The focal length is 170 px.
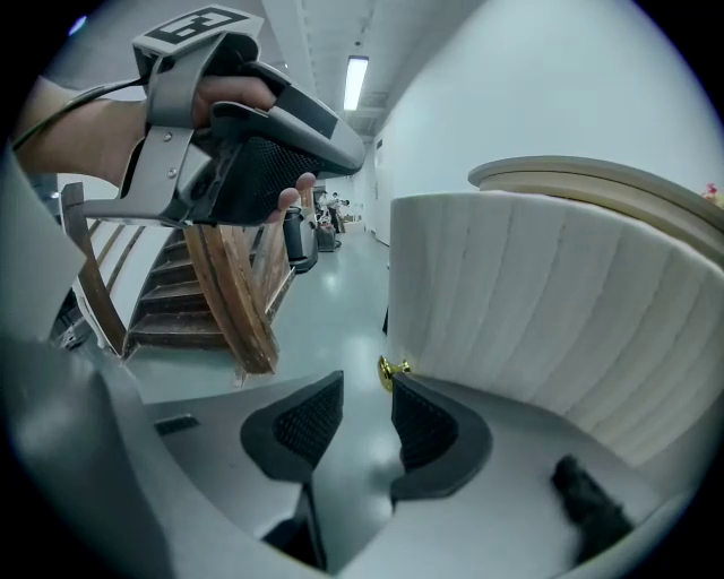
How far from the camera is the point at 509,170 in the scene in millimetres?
133

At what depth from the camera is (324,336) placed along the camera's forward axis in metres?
0.991

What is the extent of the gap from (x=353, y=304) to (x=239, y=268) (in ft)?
2.872

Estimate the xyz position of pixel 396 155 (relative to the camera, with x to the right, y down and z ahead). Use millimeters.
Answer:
(396, -1805, 1946)

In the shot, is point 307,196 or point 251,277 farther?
point 307,196

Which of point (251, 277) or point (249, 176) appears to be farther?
point (251, 277)

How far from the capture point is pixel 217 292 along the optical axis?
0.500 metres

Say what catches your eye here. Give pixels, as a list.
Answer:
- gold knob [390,370]

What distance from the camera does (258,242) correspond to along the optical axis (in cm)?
107.4

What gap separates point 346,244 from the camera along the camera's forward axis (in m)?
3.140

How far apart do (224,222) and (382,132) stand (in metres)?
3.392

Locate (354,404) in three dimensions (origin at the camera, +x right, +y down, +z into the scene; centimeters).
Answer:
(-5.1, 47.4, 62.0)

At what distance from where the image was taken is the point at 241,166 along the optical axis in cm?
8.7

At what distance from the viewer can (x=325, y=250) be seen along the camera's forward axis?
8.589ft

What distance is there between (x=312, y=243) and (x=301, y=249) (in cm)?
26.0

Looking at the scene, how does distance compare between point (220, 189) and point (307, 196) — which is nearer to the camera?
point (220, 189)

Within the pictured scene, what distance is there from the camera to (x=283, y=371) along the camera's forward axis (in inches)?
29.52

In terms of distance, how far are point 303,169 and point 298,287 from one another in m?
1.566
